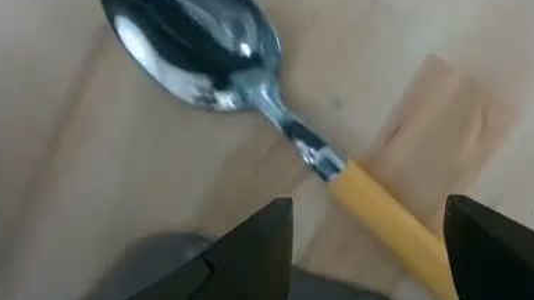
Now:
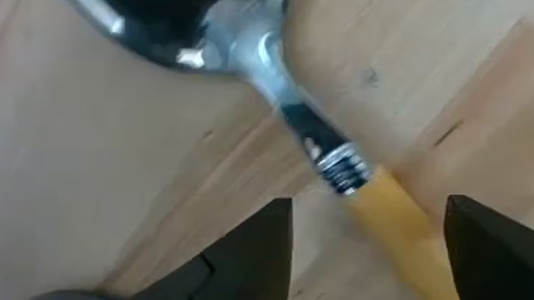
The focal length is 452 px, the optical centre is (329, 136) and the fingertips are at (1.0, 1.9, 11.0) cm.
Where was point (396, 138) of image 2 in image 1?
[359, 140]
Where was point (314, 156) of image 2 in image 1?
[306, 156]
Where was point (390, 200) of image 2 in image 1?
[360, 180]
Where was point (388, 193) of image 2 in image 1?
[359, 175]
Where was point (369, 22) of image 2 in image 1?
[332, 68]
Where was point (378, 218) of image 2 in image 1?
[353, 197]
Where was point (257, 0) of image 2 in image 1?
[260, 64]
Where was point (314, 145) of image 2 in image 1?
[305, 149]
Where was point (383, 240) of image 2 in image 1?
[359, 213]
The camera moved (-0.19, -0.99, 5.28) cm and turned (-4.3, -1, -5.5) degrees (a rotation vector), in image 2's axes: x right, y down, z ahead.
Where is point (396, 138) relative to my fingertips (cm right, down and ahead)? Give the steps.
In image 1: (359, 140)
Lens distortion: small
Without the rotation = (359, 140) rotated by (4.3, 1, 5.5) degrees = (368, 109)
Shift in y = 109 - 138 = -29 px
Pixels from centre = 109 - 136 = -27 px
Depth = (focal length * move down - pixels from centre * move ahead) / shift = (452 * (-0.99) - (-27) * 5.28) / (-29) = (-447.48 - (-142.56)) / (-29) = -304.92 / (-29) = 10.5 cm
Right of the camera = (x - centre x) * depth / focal length = (396 - 329) * 10.5 / 452 = 1.6 cm
Down from the camera = (y - centre y) * depth / focal length = (138 - 136) * 10.5 / 452 = 0.0 cm
Offset = (right, down, depth) - fingertips = (1.6, 0.0, 10.5) - (1.0, 1.9, 11.0) = (0.6, -1.9, -0.5) cm
Between the fingers? no
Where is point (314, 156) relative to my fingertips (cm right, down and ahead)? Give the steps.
In image 1: (306, 156)
Lens distortion: small
Without the rotation = (306, 156) rotated by (4.3, 1, 5.5) degrees = (314, 120)
Shift in y = 120 - 156 = -36 px
Pixels from centre = 120 - 136 = -16 px
Depth = (focal length * move down - pixels from centre * move ahead) / shift = (452 * (-0.99) - (-16) * 5.28) / (-36) = (-447.48 - (-84.48)) / (-36) = -363 / (-36) = 10.1 cm
Right of the camera = (x - centre x) * depth / focal length = (314 - 329) * 10.1 / 452 = -0.3 cm
Down from the camera = (y - centre y) * depth / focal length = (156 - 136) * 10.1 / 452 = 0.4 cm
Offset = (right, down, depth) - fingertips = (-0.3, 0.4, 10.1) - (1.0, 1.9, 11.0) = (-1.3, -1.5, -0.9) cm
Between the fingers? maybe
